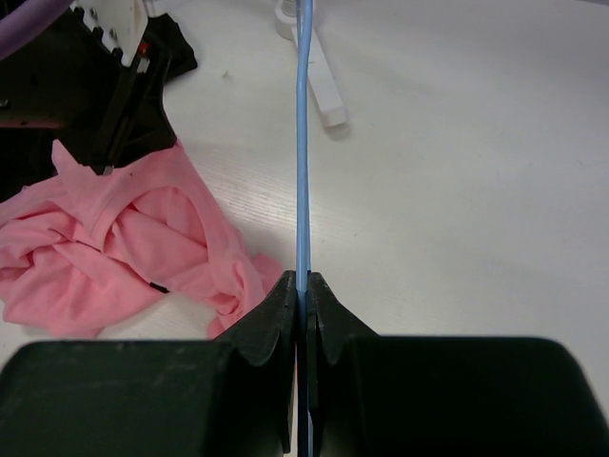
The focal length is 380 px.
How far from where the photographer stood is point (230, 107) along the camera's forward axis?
479 mm

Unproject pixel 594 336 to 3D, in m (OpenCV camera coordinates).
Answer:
(0.286, 0.107, 0.361)

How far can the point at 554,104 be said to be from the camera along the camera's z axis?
446 millimetres

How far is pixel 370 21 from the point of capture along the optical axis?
0.508 meters

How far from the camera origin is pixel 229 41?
1.689 feet

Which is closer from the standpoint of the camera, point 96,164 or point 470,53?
point 96,164

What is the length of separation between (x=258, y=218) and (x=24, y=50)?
0.270 m

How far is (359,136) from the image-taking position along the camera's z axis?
45.1 centimetres

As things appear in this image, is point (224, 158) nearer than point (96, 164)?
No

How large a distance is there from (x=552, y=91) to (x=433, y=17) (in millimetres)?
181

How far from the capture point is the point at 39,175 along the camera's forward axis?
443mm

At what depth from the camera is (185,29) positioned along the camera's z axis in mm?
529

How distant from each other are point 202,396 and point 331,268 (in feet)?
1.231

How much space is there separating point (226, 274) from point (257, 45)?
337 millimetres

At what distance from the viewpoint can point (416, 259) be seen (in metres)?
0.398

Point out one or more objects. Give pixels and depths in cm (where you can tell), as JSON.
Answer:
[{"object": "hanger", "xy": [304, 143]}, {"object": "t-shirt", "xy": [124, 248], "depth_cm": 36.0}]

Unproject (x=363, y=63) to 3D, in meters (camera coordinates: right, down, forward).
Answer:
(0.082, -0.213, 0.485)

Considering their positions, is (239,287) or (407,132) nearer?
(239,287)
